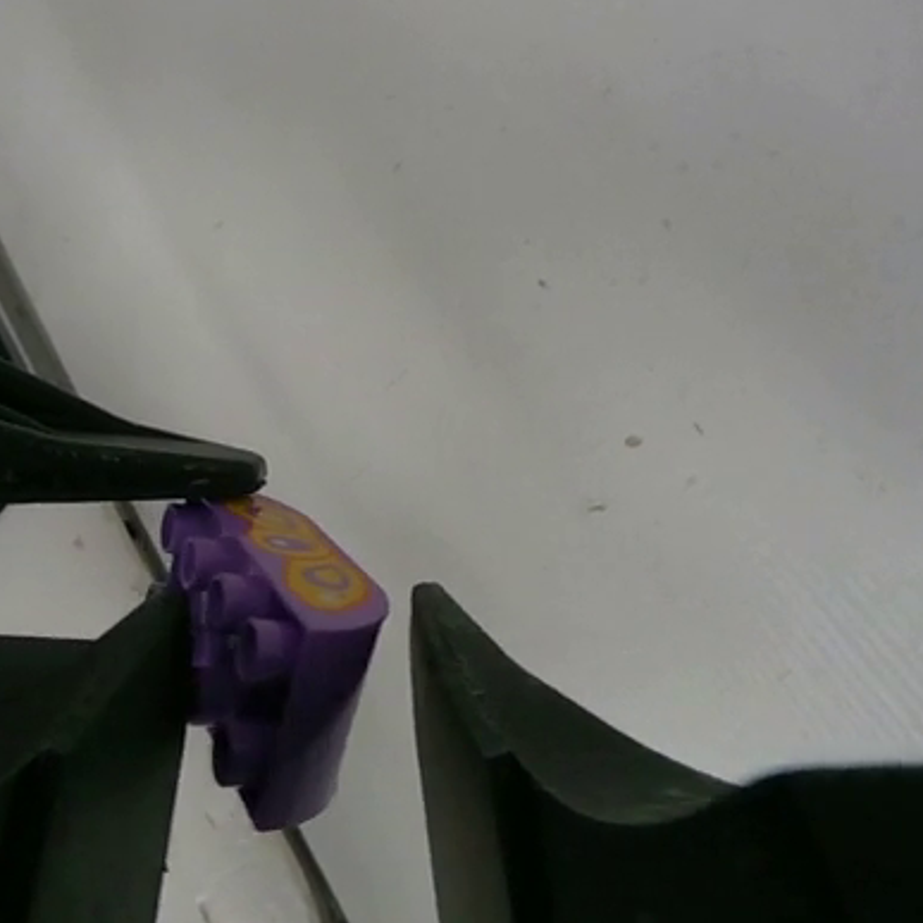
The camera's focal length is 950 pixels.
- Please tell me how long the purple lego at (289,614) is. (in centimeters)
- 5.5 centimetres
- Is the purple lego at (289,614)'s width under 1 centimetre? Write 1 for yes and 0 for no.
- 0
